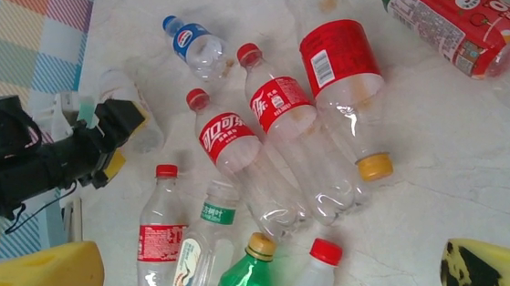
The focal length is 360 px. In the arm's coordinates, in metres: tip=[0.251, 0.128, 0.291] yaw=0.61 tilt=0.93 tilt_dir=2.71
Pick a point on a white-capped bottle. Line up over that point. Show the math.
White-capped bottle: at (207, 250)
Where the gripper would land: (451, 240)
Gap right in the picture ~ -0.248 m
Gap up in the picture ~ -0.010 m
Picture right, in the arm's axes = (cos(yaw), sin(yaw)) = (cos(0.61), sin(0.61)) = (0.820, 0.573)
Picture up, in the arm's axes = (-sin(yaw), cos(yaw)) = (-0.573, 0.820)
Move = gap right * picture right + gap up * picture up = -0.248 * (0.820, 0.573) + (-0.010) * (-0.573, 0.820) = (-0.198, -0.150) m
Goal = tip + move = (0.251, 0.128) + (-0.198, -0.150) = (0.053, -0.022) m
Length of the move = sqrt((-0.198)**2 + (-0.150)**2) = 0.248 m
Lined up before moving (within 0.02 m)? 0.248 >= 0.02, so no
